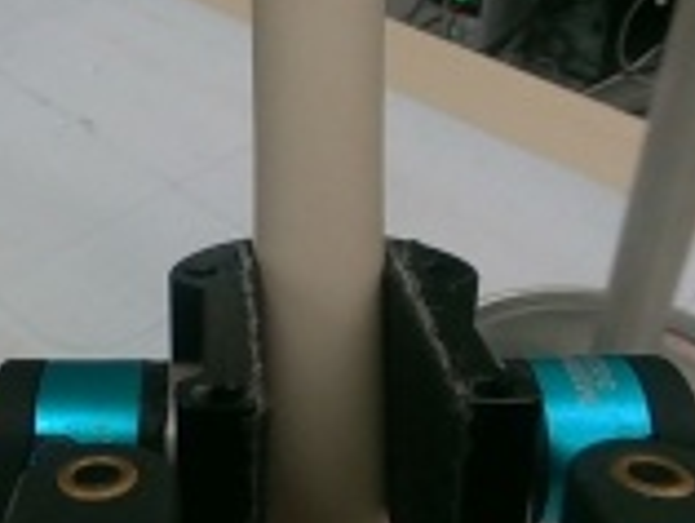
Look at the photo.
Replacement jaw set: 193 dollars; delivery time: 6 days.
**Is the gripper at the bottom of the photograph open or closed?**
Closed around an object

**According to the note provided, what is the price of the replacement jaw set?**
193 dollars

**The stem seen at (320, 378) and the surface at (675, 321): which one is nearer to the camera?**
stem seen at (320, 378)

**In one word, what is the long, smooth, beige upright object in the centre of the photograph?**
Rod

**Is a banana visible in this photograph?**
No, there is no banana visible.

